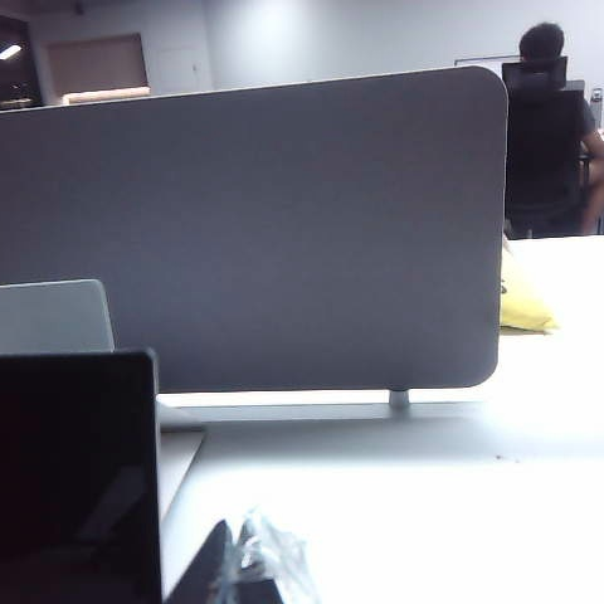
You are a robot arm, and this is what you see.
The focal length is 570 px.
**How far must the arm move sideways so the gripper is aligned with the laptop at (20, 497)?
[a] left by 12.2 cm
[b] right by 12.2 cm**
[a]

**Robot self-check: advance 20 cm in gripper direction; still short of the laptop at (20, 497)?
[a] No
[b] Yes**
[a]

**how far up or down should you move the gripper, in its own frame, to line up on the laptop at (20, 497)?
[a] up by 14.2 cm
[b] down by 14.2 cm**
[b]

